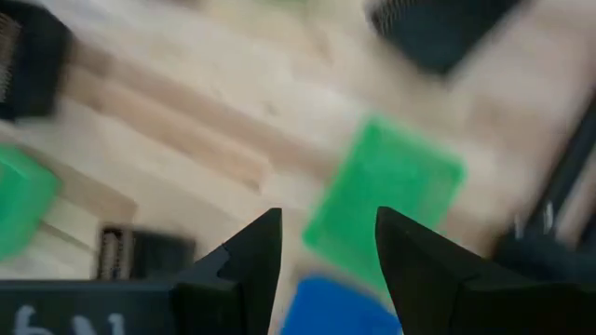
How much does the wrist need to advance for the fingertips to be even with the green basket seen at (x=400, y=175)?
9.6 inches
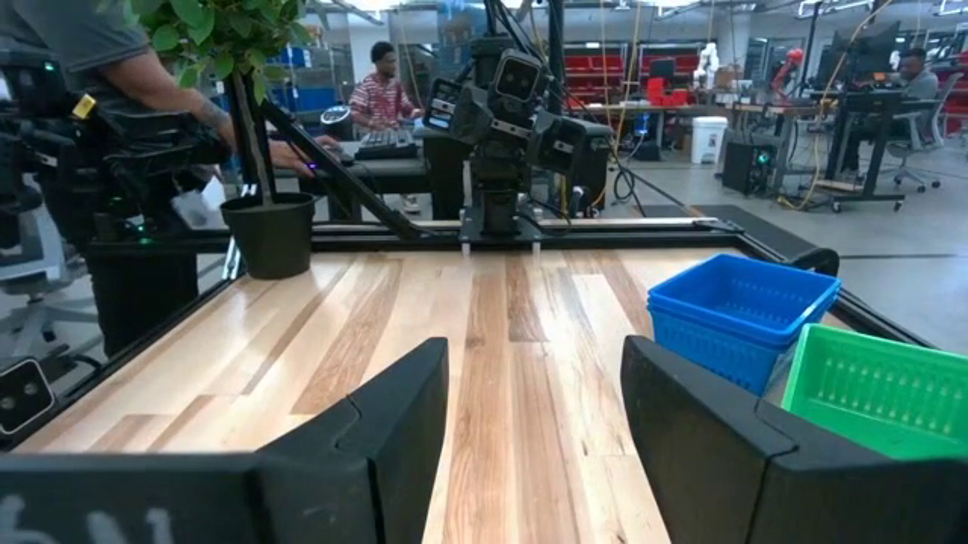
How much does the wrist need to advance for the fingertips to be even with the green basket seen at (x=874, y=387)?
9.0 inches
